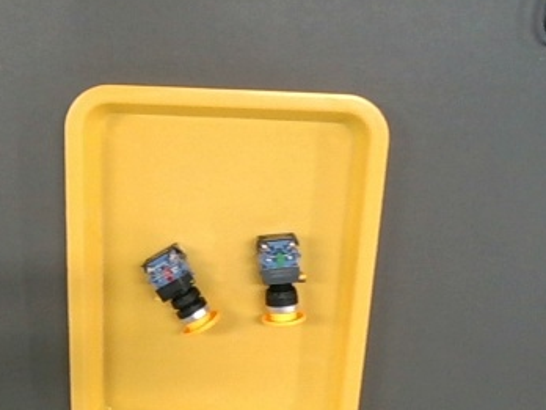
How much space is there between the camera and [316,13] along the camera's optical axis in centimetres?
52.0

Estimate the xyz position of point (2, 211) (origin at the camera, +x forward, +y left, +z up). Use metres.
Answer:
(0.529, 0.246, -0.005)

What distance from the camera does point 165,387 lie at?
1.862 ft

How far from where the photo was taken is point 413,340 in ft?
1.889

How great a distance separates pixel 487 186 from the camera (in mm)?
555

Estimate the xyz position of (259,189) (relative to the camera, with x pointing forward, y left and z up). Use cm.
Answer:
(54.1, 1.3, 1.3)

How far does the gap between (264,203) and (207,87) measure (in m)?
0.111

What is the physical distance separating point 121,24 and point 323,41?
0.169 metres

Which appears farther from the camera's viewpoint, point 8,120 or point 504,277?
point 504,277

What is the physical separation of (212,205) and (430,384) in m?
0.268

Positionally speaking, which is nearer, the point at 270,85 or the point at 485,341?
the point at 270,85

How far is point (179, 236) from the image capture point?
54.3 centimetres

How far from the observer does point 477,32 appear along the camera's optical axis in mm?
532

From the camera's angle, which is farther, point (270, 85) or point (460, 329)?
point (460, 329)

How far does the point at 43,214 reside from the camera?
0.532 m

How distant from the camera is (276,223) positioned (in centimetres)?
54.7

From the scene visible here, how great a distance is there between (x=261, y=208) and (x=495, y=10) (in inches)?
9.69

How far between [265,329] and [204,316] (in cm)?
6.6

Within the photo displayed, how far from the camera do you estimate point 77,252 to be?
0.516m

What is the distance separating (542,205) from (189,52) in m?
0.332

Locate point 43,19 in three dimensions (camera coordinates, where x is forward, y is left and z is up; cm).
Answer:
(50.4, 19.3, 15.6)
